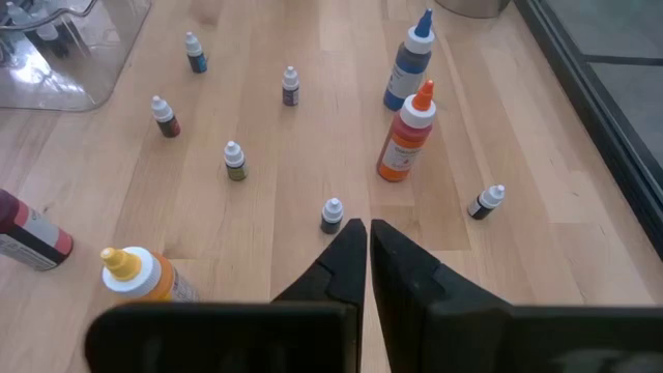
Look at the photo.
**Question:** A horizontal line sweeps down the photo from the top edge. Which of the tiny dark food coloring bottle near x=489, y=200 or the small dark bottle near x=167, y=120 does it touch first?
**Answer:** The small dark bottle

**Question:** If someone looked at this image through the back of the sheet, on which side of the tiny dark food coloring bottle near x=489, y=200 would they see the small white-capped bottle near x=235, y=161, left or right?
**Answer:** Right

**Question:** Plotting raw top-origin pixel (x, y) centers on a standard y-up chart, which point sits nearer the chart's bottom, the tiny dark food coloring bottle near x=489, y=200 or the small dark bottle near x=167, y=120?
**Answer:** The small dark bottle

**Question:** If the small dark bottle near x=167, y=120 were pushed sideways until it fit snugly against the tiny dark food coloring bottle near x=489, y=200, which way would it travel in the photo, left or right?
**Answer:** Right

